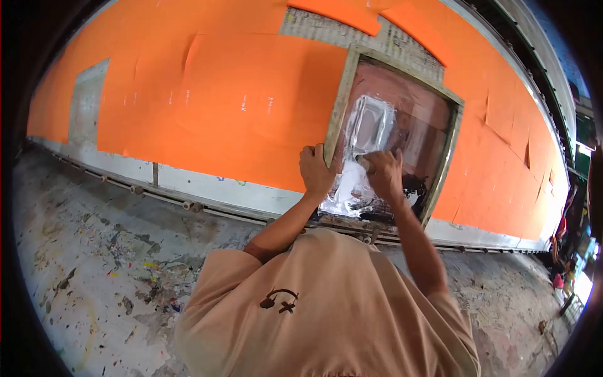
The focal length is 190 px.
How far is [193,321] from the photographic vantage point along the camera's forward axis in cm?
14.9

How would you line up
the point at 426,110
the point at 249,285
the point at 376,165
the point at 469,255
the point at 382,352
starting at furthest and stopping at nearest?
the point at 469,255, the point at 426,110, the point at 376,165, the point at 249,285, the point at 382,352

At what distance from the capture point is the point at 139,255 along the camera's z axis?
699 millimetres

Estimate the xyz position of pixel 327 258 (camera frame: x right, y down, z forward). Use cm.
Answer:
(3.3, 11.1, 31.8)

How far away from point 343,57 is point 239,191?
0.535 meters

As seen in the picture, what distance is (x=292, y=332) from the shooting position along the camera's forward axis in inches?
6.61

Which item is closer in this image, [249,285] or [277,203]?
[249,285]

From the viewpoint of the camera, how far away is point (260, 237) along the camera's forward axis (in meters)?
0.410

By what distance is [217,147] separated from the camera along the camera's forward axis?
55.3 cm

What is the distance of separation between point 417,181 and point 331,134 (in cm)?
36.2

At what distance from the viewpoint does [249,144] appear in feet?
1.850

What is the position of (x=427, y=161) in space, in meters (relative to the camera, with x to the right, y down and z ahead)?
(0.423, -0.116, 0.586)

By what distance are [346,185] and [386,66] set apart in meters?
0.408

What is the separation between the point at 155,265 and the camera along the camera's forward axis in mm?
703

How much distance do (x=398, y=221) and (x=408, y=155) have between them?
0.917 ft

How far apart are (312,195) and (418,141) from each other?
0.409 metres

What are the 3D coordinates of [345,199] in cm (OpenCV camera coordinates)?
(12.0, 2.0, 61.9)

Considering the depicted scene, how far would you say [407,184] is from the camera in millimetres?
611

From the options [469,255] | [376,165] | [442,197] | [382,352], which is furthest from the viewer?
[469,255]

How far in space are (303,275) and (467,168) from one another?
0.770m

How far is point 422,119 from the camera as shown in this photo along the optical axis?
1.727ft

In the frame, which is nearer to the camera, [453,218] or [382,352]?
[382,352]

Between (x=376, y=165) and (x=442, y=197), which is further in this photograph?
(x=442, y=197)
